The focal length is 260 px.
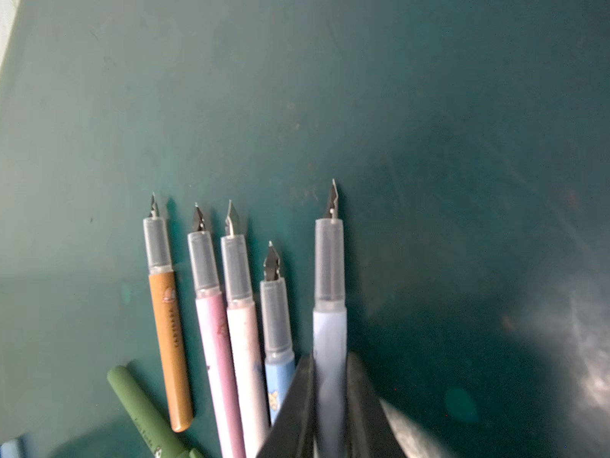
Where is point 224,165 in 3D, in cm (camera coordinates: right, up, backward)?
(-4.0, 3.1, -13.6)

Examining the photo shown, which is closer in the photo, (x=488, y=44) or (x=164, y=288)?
(x=488, y=44)

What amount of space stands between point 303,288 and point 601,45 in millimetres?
113

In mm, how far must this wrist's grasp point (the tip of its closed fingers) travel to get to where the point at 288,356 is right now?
20

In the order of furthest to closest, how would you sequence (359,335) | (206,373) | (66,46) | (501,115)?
(66,46)
(206,373)
(359,335)
(501,115)

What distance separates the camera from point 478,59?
71 millimetres

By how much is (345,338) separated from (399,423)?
0.111 ft

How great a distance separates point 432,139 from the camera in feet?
0.260

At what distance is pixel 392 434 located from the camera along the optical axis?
2.45 inches

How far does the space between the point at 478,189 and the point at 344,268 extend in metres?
0.052

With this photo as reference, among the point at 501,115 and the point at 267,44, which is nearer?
the point at 501,115

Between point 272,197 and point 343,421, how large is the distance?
84mm

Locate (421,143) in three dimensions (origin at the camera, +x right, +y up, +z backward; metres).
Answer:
(0.039, 0.027, -0.081)

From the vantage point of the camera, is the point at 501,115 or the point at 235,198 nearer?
the point at 501,115

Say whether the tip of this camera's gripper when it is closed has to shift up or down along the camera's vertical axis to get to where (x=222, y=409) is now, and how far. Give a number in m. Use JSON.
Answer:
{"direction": "down", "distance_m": 0.030}

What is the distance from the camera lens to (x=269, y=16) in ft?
0.384

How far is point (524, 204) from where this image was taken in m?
0.066

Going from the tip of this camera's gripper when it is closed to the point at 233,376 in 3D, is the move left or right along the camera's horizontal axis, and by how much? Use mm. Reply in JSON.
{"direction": "left", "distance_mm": 43}

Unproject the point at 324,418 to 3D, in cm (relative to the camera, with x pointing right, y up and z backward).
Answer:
(0.7, -5.6, -8.3)

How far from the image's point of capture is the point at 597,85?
56 mm

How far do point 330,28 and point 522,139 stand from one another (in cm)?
8.0

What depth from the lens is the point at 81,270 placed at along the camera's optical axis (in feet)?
0.788

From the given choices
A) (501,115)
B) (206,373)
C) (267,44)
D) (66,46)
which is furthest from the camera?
(66,46)

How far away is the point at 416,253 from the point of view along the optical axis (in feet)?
0.273

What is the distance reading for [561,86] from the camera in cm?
6.0

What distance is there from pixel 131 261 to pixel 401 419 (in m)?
0.189

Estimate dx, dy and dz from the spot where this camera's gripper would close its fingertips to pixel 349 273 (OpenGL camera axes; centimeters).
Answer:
(0.8, 3.2, -0.1)
